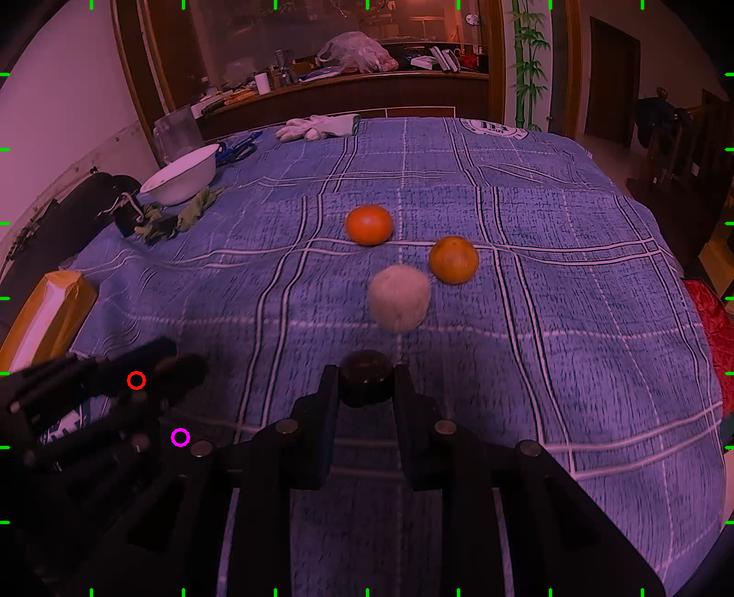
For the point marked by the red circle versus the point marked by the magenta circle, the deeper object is the point marked by the magenta circle.
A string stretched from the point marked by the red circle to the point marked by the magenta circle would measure 6.0 cm.
